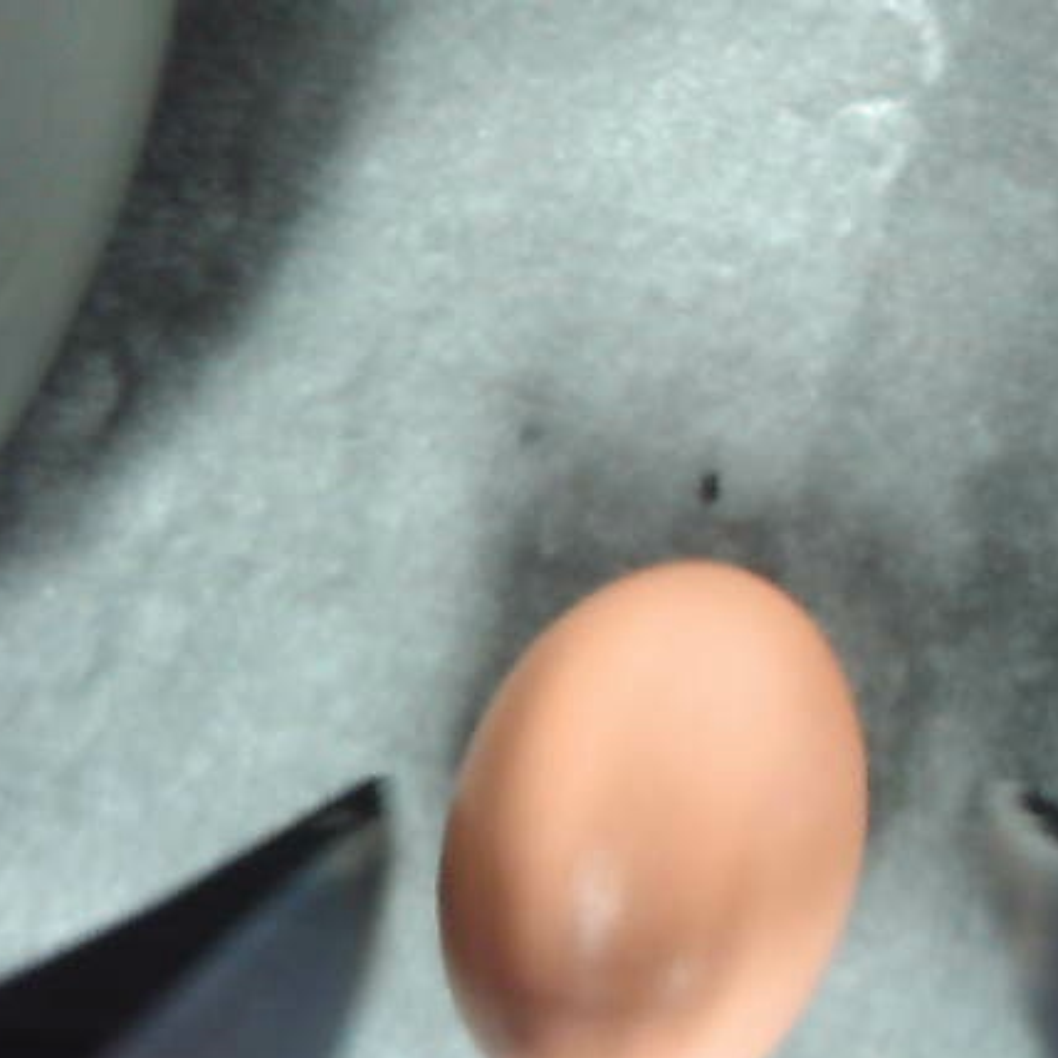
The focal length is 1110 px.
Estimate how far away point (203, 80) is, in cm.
14.6
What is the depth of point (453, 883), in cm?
11.6
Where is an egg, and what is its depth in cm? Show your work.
Position in the image: (653, 846)
Opposite edges: (459, 794), (851, 897)
Apparent size = sqrt((851 - 459)**2 + (897 - 794)**2) = 405 px
Actual size ~ 4.3 cm
Distance from the camera = focal length * actual size / apparent size = 1110 * 4.3 / 405 = 11.8 cm
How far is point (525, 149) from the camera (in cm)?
14.1
